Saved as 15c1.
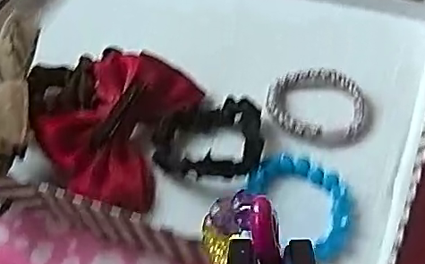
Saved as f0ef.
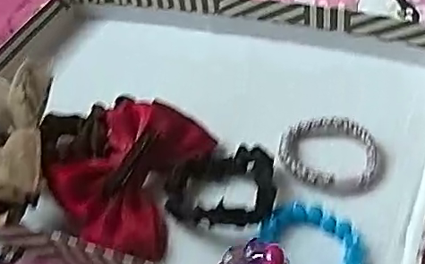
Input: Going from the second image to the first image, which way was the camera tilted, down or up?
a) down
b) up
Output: a
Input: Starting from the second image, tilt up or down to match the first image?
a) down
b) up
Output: a
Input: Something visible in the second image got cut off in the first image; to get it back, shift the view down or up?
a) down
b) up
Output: b
